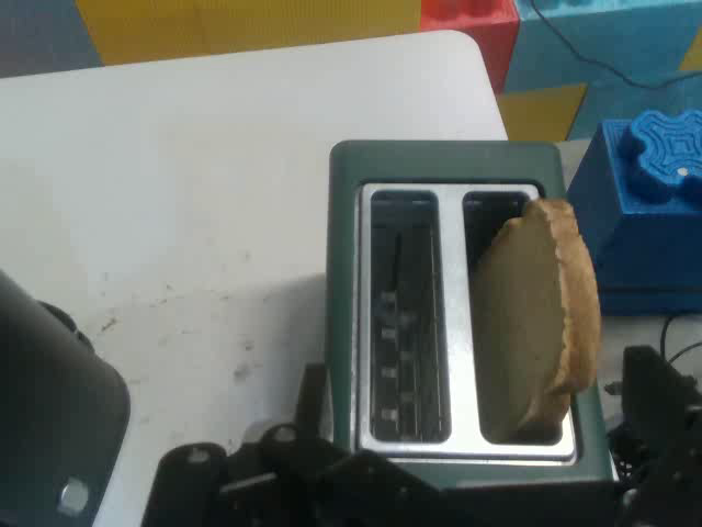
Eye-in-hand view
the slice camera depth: 28.8 cm
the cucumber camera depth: cucumber not found
